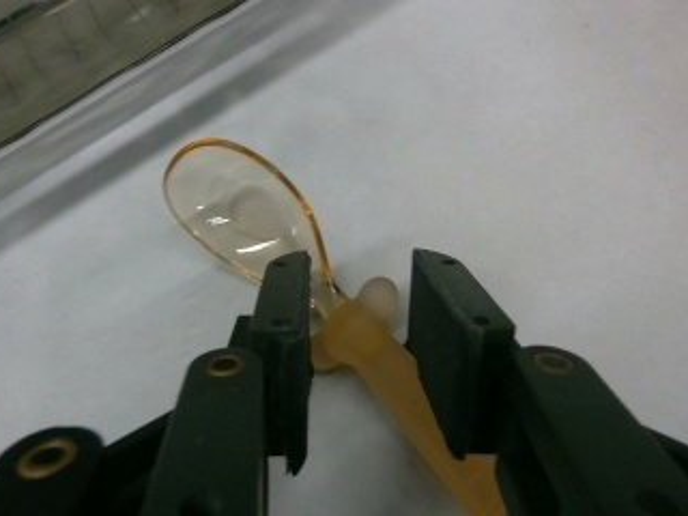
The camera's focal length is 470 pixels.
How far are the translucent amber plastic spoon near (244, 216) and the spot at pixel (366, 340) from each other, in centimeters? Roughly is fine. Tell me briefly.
My estimate is 5 cm.
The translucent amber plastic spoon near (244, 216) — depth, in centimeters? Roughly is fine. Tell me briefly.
Its depth is about 12 cm.
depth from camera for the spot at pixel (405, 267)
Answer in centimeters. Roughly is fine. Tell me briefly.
Maybe 12 cm.
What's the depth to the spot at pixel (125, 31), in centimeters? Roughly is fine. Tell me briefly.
11 cm from the camera.
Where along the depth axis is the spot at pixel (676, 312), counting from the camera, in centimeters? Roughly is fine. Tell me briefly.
Around 12 cm.
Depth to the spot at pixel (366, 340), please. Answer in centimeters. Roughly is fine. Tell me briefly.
It's about 9 cm away.
